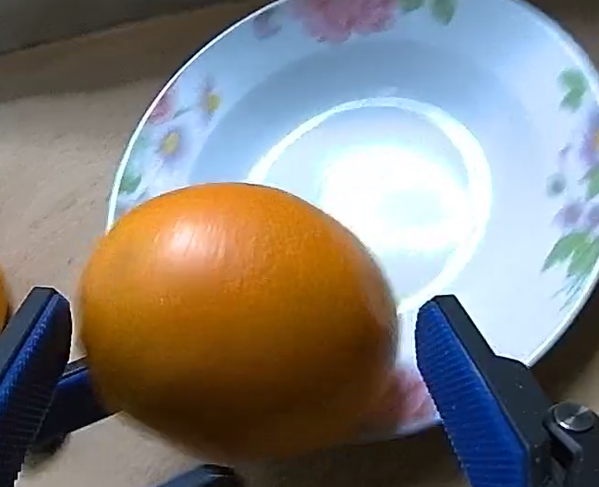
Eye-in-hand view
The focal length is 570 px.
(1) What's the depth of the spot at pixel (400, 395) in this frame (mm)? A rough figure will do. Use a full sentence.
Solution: The spot at pixel (400, 395) has a depth from the camera of 145 millimeters.
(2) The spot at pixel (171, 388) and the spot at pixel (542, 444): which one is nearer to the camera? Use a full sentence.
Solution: Weighing the spot at pixel (171, 388) against the spot at pixel (542, 444) for camera distance, the nearer is the spot at pixel (542, 444).
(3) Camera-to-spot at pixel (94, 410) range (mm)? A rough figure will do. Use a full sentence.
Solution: The picture puts the spot at pixel (94, 410) at a depth of 140 millimeters.
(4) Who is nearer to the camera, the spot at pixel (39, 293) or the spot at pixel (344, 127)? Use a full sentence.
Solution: Of the spot at pixel (39, 293) and the spot at pixel (344, 127), the one in front from the camera's view is the spot at pixel (39, 293).
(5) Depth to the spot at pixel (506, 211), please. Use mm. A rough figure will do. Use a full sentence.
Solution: Along the camera's viewing axis, the spot at pixel (506, 211) is 178 millimeters out.
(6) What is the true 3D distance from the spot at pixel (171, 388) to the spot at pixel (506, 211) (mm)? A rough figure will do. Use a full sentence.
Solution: The real-world distance between the spot at pixel (171, 388) and the spot at pixel (506, 211) is approximately 121 millimeters.
